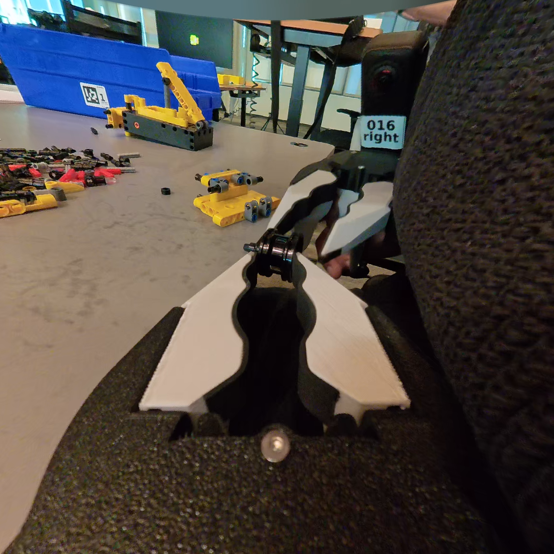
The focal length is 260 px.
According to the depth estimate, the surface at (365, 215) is 16.7 cm from the camera.
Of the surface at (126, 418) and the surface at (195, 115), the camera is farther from the surface at (195, 115).
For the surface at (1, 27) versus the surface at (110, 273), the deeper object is the surface at (1, 27).
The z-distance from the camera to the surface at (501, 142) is 7.1 cm.
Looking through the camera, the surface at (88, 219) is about 17.2 cm away.
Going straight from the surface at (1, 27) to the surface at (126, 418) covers 61.9 cm.
